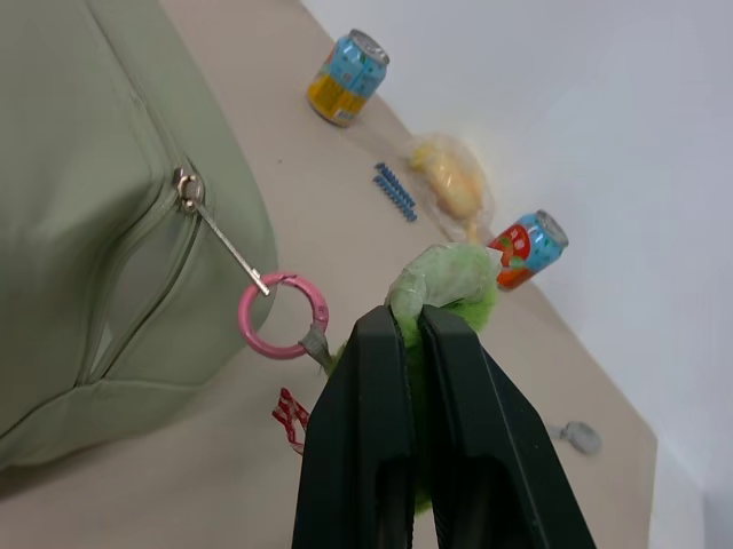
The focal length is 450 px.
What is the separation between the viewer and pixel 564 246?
515 mm

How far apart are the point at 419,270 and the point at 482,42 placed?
559mm

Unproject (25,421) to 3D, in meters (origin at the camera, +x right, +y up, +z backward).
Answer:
(-0.107, -0.048, -0.143)

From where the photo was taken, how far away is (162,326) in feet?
0.508

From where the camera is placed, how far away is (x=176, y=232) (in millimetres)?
135

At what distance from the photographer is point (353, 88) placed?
0.494m

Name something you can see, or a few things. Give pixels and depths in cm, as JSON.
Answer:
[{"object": "green plush keychain", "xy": [449, 283], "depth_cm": 10.8}]

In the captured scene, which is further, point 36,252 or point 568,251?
point 568,251

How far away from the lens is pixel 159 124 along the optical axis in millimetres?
127

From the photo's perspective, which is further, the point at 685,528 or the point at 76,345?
the point at 685,528

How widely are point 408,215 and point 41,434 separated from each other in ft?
1.329

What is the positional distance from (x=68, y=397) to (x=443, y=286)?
0.421 ft

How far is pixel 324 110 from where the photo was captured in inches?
20.12

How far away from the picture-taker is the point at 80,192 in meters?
0.117

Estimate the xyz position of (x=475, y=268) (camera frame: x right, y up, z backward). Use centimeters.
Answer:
(2.9, 0.1, -11.4)

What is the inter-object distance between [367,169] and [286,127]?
0.330 ft

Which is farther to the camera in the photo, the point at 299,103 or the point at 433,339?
the point at 299,103

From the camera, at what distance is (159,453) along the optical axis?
0.219 meters
